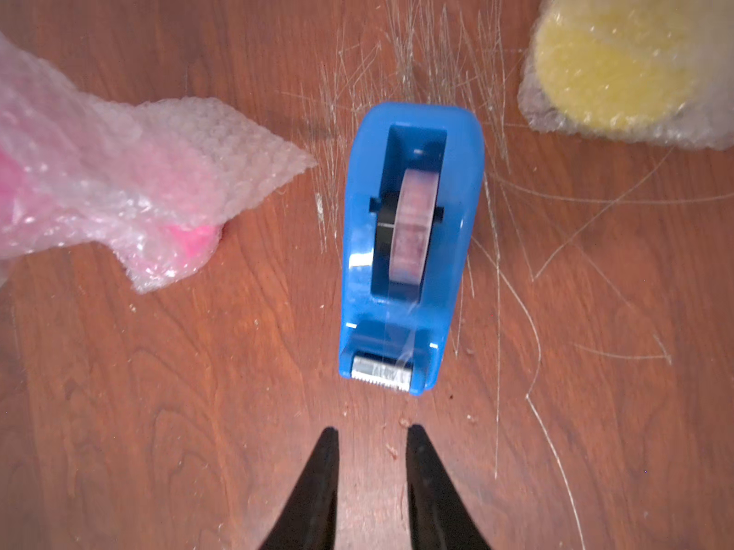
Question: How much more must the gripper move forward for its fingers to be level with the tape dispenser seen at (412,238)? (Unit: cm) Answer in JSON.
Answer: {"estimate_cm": 4}

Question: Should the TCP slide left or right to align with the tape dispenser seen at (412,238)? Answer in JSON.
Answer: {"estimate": "right"}

